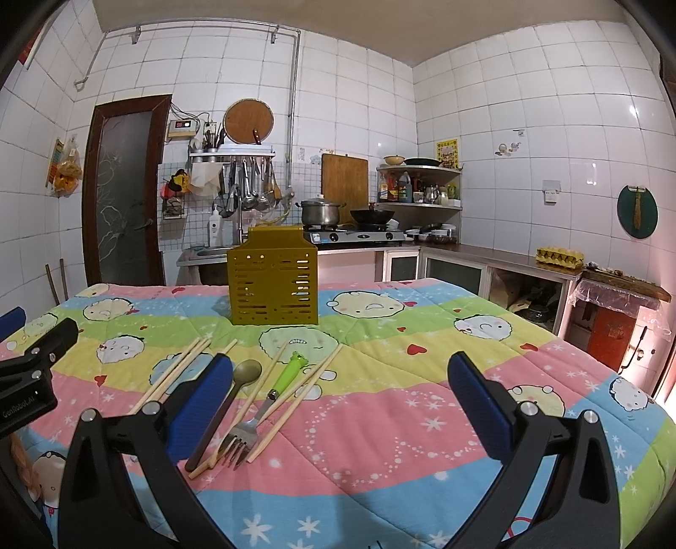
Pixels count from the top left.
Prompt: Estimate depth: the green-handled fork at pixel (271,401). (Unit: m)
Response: 0.234

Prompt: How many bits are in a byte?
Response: Eight.

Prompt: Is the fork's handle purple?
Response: No, it's green.

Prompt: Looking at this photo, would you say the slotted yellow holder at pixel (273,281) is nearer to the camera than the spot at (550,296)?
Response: Yes.

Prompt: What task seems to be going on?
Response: Loose chopsticks and cutlery seem to be getting sorted into a holder.

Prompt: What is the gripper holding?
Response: Nothing.

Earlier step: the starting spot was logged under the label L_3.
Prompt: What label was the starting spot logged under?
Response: L_3

